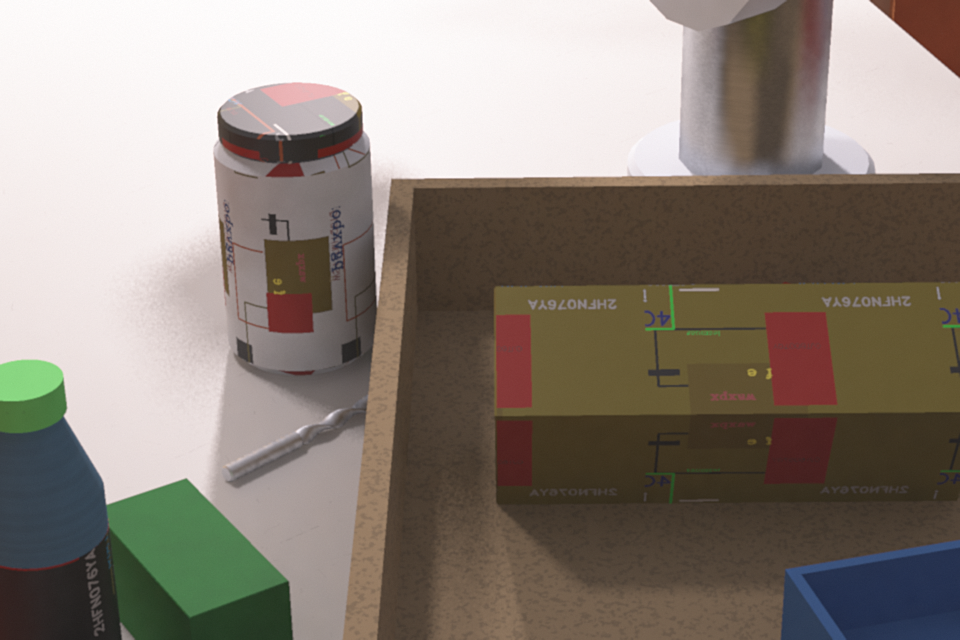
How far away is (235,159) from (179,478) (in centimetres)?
15.8

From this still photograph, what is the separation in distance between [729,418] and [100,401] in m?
0.330

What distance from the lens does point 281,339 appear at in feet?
3.462

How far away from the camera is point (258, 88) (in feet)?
3.479

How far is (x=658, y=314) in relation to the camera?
3.070 ft

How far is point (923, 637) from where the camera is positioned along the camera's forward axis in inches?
33.90

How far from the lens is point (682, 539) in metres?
0.931

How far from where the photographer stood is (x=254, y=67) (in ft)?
4.757

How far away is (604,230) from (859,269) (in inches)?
5.38

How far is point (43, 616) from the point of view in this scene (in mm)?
769

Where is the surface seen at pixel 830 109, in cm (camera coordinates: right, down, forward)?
(22.7, -13.6, 137.0)

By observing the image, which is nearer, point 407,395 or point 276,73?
point 407,395

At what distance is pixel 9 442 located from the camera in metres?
0.747

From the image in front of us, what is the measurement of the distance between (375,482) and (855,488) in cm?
23.5

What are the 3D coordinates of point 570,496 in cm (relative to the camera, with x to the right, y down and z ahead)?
(4.1, 8.0, 95.3)

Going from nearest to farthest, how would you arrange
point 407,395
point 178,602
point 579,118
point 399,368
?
1. point 178,602
2. point 399,368
3. point 407,395
4. point 579,118

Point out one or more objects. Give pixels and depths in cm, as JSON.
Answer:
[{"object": "block", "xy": [192, 571], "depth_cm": 83.7}, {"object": "jar", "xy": [296, 227], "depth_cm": 102.6}]

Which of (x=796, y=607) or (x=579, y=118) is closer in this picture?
(x=796, y=607)
